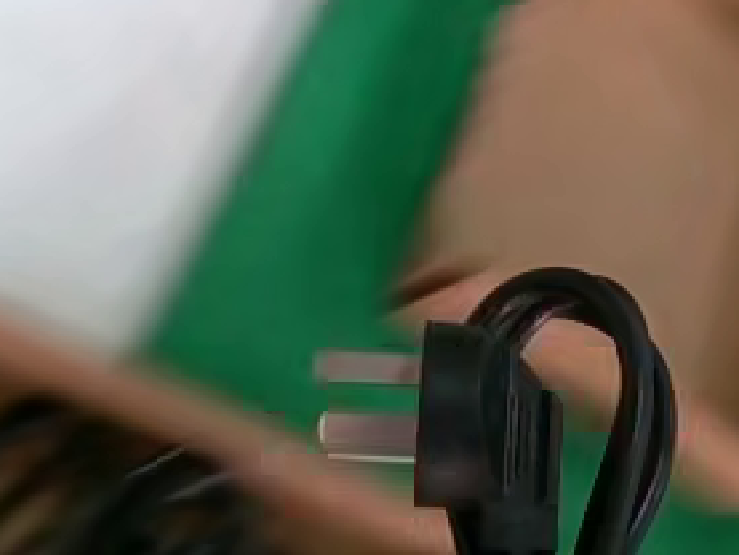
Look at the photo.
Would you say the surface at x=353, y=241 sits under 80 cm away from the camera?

Yes

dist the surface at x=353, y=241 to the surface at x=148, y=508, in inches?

5.0

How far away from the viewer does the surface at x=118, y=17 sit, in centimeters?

37.7

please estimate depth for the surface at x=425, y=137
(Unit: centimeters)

40.7

